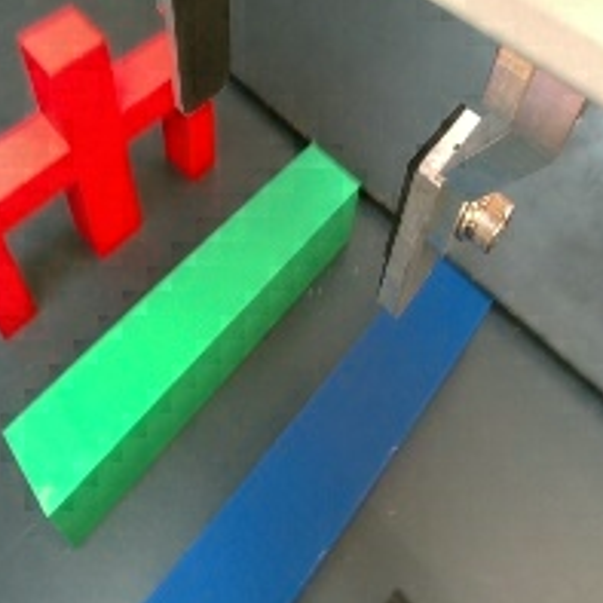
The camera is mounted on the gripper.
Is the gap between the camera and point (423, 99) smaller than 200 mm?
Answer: No.
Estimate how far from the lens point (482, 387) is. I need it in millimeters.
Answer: 269 mm.
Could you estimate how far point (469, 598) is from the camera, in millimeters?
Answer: 222 mm.
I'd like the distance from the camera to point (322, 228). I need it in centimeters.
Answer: 26.4 cm.
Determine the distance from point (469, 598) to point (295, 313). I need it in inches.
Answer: 5.2 in.
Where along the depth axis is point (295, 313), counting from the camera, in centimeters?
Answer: 27.7 cm.
